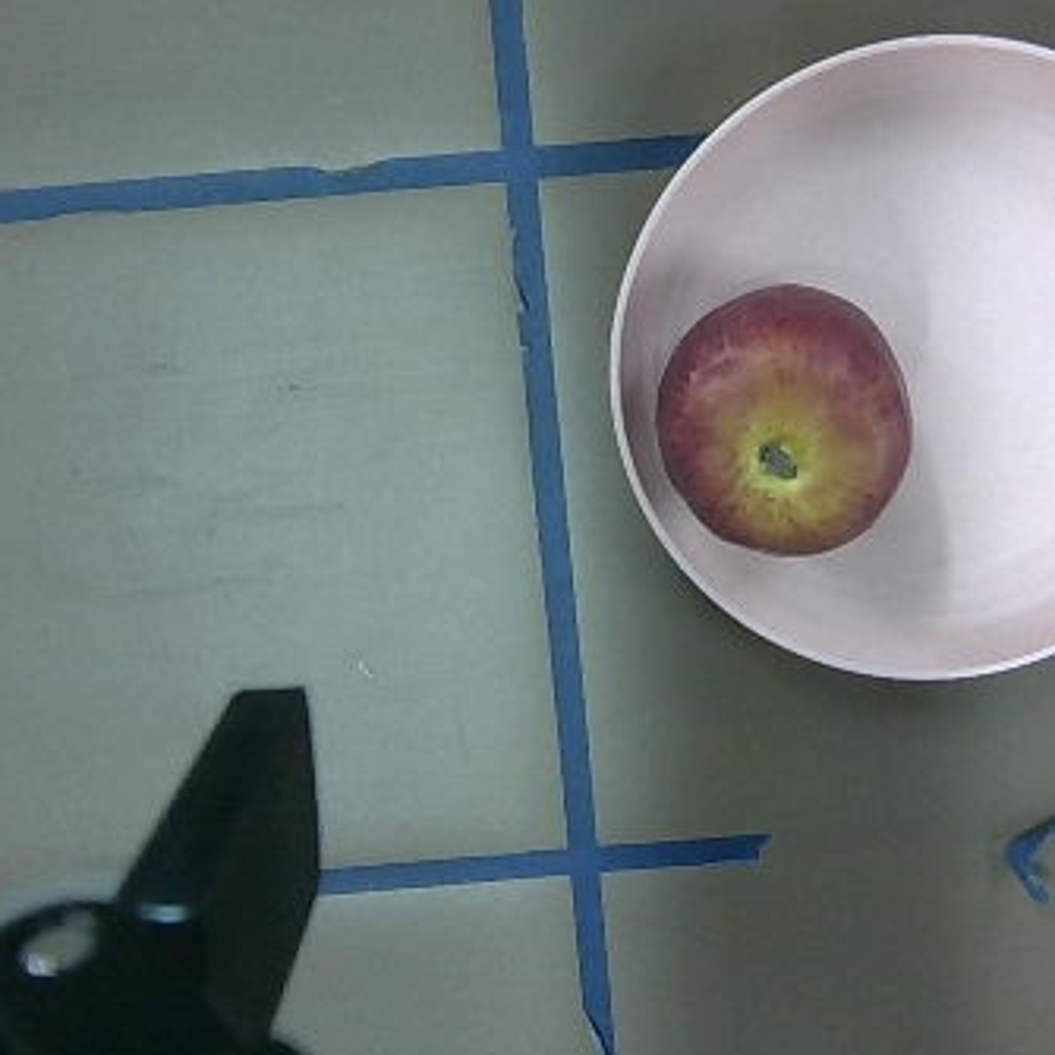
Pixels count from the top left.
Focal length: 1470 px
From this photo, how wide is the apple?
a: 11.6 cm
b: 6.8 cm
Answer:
b
